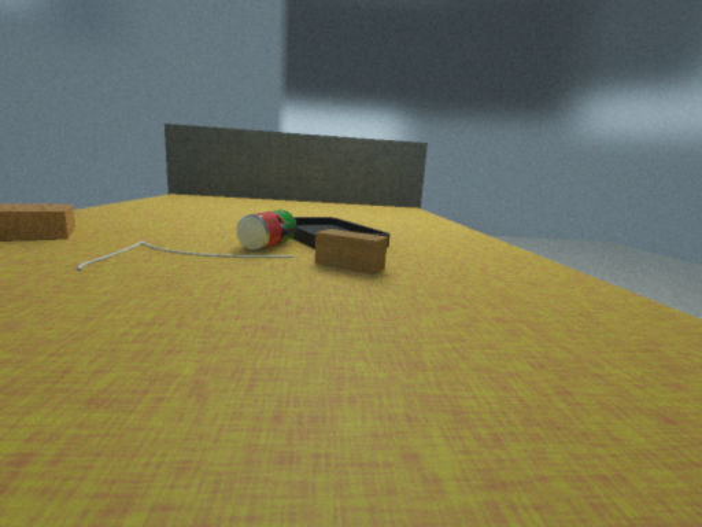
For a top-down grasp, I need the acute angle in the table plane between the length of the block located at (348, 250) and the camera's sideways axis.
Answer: 25 deg
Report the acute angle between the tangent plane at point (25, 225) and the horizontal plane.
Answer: 90 deg
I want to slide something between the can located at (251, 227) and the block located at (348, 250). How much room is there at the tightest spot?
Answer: 4.0 inches
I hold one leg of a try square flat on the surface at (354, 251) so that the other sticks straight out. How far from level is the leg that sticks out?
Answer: 0 deg
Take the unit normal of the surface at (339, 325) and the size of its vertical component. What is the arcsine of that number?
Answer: 90 deg
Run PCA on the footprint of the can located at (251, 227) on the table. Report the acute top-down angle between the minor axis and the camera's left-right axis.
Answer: 16 deg
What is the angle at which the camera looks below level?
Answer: 14 deg
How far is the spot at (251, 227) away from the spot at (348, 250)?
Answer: 7.6 inches
